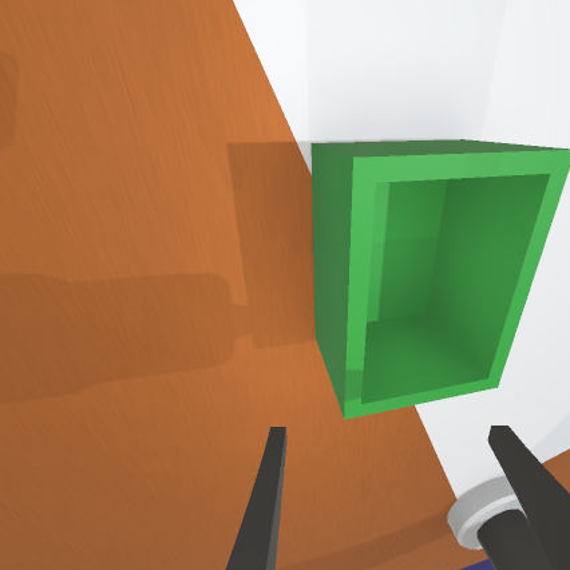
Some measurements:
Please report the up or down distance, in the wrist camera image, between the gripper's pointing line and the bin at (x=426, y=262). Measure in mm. up 31
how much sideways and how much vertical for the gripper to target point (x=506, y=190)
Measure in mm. right 49; up 75
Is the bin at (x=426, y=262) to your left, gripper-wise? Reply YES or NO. NO
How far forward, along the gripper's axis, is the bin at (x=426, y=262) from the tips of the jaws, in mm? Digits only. 86
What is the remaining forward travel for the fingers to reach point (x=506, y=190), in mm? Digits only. 45
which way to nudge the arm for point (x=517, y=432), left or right right
